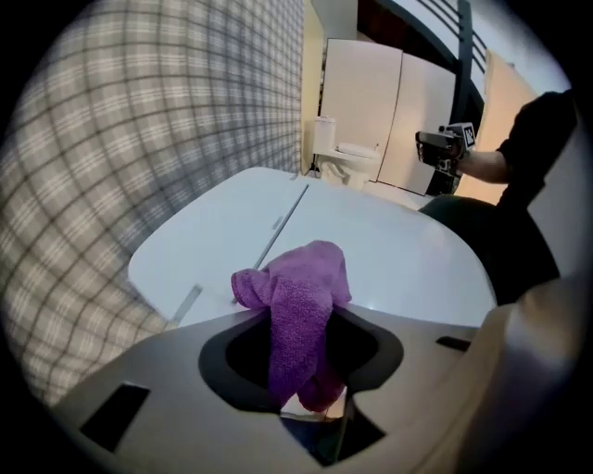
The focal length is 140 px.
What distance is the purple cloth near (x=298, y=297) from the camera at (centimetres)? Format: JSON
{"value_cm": 9.1}

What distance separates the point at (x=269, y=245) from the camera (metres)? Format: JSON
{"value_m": 0.184}

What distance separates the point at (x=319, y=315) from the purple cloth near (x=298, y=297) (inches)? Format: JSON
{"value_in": 0.7}

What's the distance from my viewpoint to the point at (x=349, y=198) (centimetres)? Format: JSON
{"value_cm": 30.3}

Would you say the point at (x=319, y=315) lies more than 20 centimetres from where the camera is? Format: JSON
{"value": false}

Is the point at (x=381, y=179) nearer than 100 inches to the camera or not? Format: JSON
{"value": true}

